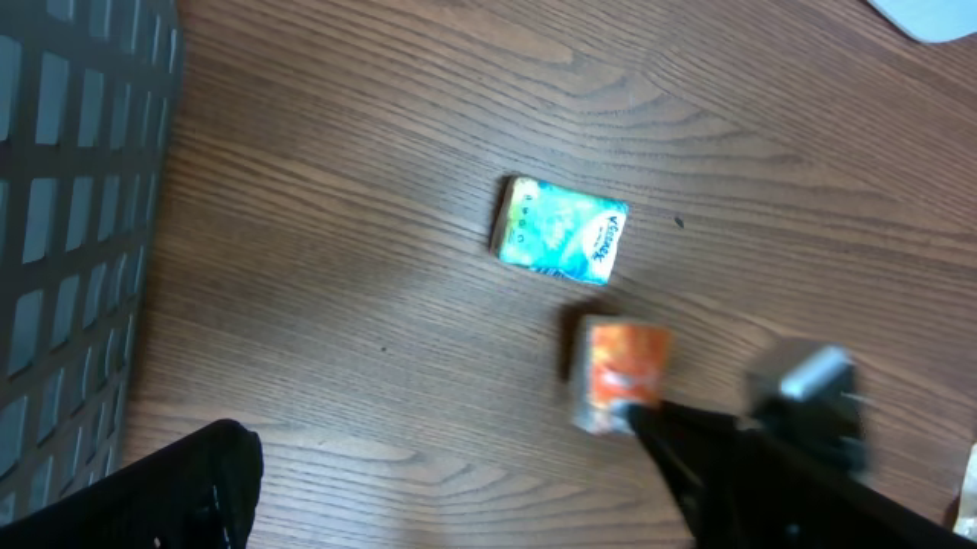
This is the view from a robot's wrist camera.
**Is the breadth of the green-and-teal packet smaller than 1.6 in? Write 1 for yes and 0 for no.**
0

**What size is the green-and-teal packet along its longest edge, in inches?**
3.0 in

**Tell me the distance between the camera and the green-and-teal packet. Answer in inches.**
11.7 in

